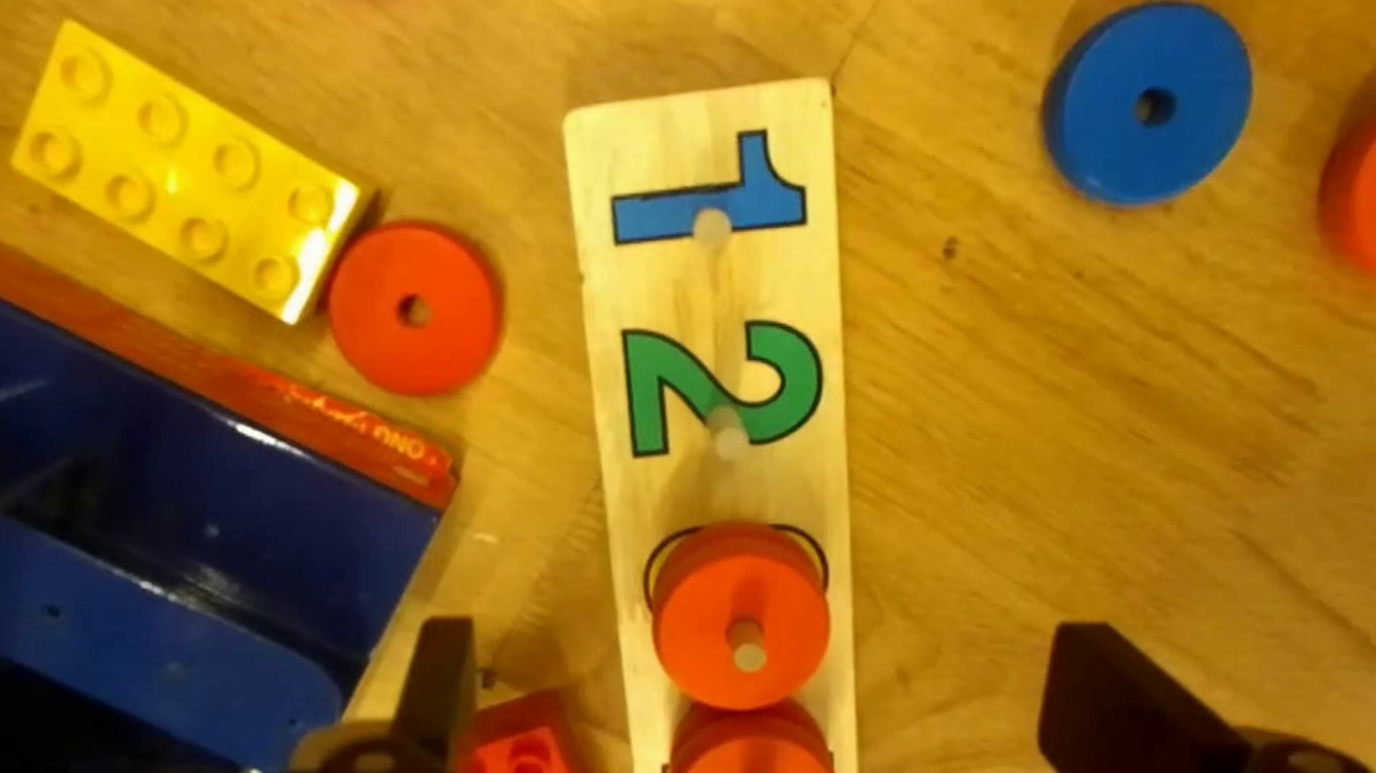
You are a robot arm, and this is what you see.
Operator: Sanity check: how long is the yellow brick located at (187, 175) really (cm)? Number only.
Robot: 6.5
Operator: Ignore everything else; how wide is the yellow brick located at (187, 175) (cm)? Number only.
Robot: 3.1
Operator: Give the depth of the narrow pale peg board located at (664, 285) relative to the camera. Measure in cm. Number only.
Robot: 22.4
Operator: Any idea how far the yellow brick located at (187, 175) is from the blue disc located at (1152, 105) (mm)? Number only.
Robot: 193
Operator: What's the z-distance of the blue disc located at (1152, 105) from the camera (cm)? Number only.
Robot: 21.6
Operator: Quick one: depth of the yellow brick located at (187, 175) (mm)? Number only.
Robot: 212
